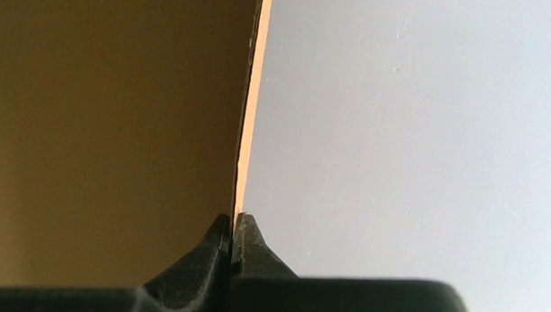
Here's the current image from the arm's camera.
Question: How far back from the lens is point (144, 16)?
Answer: Its depth is about 158 mm.

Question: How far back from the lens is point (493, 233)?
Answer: Its depth is about 552 mm.

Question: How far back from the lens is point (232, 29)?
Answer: Its depth is about 158 mm.

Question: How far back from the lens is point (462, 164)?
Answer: Its depth is about 534 mm.

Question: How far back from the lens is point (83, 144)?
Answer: Its depth is about 171 mm.

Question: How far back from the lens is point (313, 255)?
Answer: Its depth is about 585 mm.

